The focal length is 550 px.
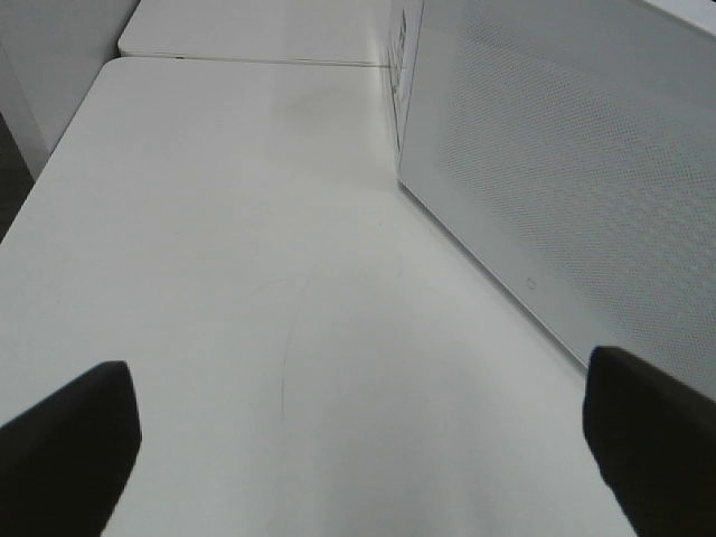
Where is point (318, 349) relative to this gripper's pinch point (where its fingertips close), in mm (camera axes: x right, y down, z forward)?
(-28, 47, 289)

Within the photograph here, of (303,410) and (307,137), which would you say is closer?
(303,410)

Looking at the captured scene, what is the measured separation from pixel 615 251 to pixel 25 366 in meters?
0.401

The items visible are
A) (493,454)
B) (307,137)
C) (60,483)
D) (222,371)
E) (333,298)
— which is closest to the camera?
(60,483)

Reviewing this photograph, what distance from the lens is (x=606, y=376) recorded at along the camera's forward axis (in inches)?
4.38

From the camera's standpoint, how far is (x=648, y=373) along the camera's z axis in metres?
0.104

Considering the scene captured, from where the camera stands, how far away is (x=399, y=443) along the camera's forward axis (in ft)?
1.192

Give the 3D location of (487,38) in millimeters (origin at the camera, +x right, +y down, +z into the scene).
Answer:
(87, -136, 368)

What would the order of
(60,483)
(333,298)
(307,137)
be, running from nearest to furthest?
(60,483) → (333,298) → (307,137)

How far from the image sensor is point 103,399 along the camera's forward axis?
10.5cm

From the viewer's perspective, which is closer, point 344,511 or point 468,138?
point 344,511

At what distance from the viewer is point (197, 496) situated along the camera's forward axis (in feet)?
1.097

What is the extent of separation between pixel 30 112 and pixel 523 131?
0.436 meters

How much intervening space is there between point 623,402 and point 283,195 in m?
0.443

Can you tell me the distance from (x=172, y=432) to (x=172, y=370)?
1.80 inches

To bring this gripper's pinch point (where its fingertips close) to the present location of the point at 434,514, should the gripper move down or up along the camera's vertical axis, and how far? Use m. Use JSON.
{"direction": "down", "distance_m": 0.130}

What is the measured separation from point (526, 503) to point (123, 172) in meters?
0.443

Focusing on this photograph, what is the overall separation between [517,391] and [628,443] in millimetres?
307

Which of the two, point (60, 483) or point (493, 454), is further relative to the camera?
point (493, 454)

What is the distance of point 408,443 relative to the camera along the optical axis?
364 millimetres

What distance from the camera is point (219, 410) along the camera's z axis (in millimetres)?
373

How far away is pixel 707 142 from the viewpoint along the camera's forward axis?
0.273 m

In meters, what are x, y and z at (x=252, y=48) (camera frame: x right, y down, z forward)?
(-0.133, -0.251, 0.711)

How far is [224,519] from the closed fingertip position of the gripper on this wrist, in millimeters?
255

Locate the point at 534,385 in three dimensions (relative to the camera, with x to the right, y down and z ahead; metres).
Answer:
(0.129, 0.102, 0.401)

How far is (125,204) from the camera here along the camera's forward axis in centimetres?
50.5

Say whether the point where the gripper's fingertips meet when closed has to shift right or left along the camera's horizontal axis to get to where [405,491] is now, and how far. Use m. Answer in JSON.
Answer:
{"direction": "right", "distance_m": 0.031}
